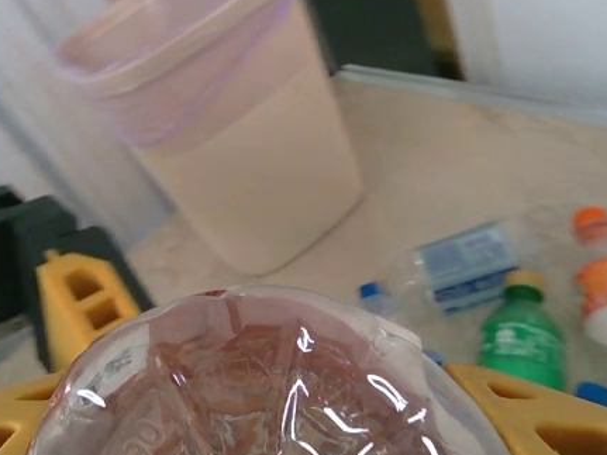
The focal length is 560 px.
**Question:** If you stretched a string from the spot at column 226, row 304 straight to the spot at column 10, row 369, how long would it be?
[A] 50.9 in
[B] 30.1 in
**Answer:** [B] 30.1 in

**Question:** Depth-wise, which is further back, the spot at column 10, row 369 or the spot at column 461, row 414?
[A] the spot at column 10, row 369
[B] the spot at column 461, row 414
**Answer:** [A] the spot at column 10, row 369

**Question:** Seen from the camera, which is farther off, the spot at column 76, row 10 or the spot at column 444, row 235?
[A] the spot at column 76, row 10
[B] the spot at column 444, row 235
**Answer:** [A] the spot at column 76, row 10

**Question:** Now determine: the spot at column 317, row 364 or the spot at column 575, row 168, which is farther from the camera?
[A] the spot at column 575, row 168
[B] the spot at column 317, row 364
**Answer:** [A] the spot at column 575, row 168

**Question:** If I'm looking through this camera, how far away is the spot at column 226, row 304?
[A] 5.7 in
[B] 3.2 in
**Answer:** [B] 3.2 in

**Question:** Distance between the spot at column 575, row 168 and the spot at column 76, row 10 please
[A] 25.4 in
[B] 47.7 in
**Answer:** [A] 25.4 in

